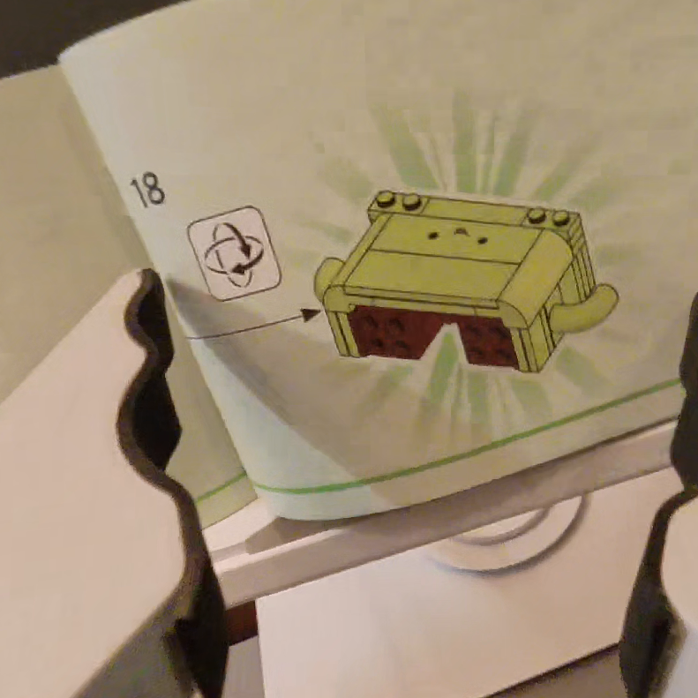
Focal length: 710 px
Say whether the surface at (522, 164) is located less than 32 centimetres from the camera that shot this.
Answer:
yes
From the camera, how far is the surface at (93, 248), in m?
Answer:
Around 0.151 metres.
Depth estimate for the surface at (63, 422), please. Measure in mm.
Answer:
I'd say 99 millimetres.
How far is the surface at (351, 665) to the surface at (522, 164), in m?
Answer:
Roughly 0.219 metres in a straight line.
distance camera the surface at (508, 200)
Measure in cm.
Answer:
Approximately 14.2 centimetres.
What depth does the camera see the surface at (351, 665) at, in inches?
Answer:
11.2 inches.
